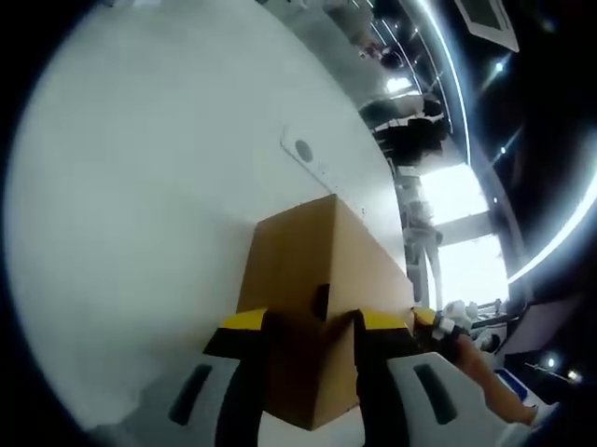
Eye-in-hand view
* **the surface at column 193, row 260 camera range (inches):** 5.2
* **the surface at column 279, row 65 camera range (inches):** 12.3
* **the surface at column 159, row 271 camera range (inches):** 4.2
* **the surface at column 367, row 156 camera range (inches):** 24.9
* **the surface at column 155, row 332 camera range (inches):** 3.6
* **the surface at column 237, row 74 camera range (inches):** 8.2
